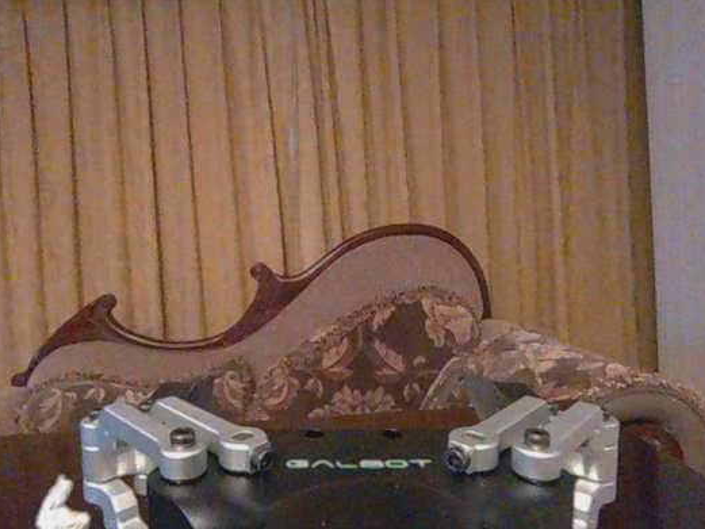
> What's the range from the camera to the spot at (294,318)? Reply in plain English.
That's 1.86 m.
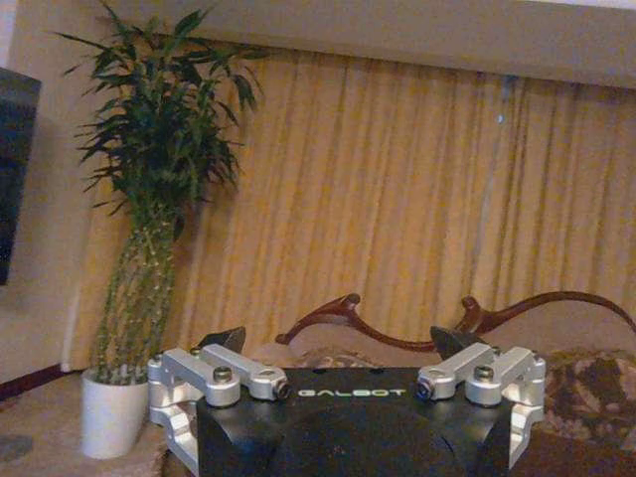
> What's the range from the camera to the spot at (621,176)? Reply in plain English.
That's 2.35 m.
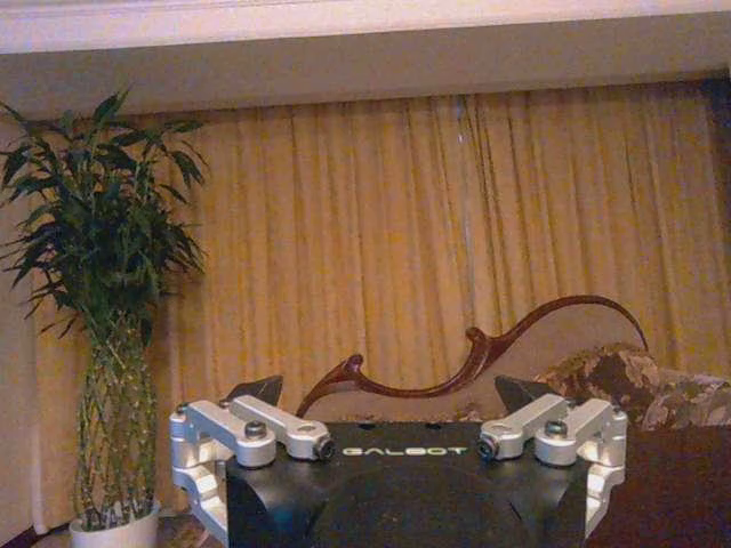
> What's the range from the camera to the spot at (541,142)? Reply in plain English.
That's 2.74 m.
